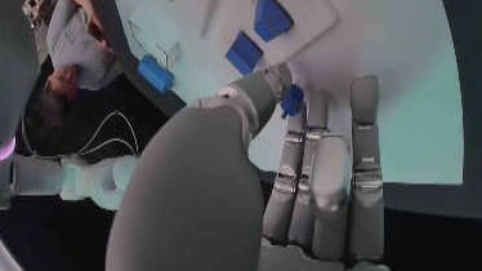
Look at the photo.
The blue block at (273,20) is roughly 0.019 m across.
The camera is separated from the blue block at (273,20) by 0.086 m.
